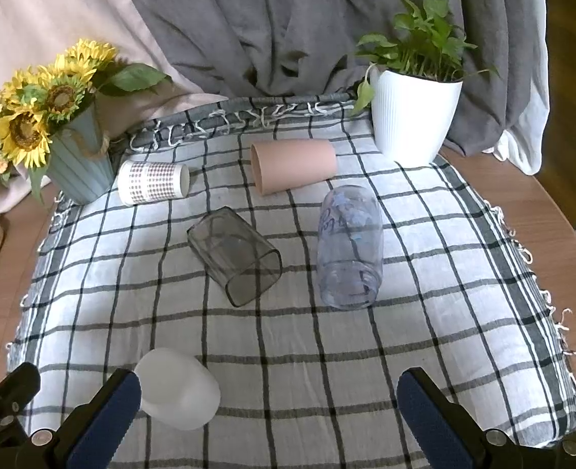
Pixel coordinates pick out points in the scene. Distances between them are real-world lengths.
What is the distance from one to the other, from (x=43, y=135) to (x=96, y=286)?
21.6 cm

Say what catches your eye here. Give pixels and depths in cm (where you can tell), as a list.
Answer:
- sunflower pot [80,165]: 42.2 cm
- checked cloth [441,338]: 28.0 cm
- clear printed tumbler [350,256]
- white plant pot [413,115]: 39.8 cm
- white dotted cup [151,182]: 41.3 cm
- smoky square glass [235,256]

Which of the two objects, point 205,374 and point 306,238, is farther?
point 306,238

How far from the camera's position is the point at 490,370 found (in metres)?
0.249

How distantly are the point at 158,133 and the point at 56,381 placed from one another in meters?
0.471

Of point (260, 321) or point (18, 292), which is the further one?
point (18, 292)

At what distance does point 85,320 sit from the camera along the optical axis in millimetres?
320

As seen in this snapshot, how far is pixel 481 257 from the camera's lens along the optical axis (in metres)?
0.343

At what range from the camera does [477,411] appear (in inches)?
8.79

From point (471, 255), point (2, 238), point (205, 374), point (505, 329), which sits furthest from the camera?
point (2, 238)

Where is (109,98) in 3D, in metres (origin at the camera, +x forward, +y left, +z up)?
(0.485, 0.328, 0.271)

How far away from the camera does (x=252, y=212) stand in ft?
1.372

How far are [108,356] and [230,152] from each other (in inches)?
14.83

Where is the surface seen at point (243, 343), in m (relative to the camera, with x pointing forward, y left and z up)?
(0.294, 0.044, -0.107)

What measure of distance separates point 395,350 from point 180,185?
34.8cm

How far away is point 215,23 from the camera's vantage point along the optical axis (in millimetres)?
419

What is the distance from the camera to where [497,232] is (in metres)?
0.361

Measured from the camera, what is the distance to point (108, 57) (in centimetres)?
37.9
